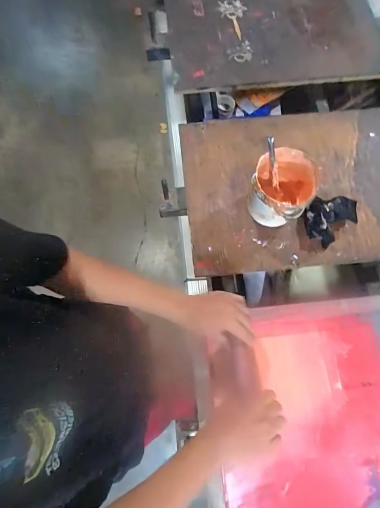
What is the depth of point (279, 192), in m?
0.569
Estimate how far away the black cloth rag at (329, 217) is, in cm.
65.5
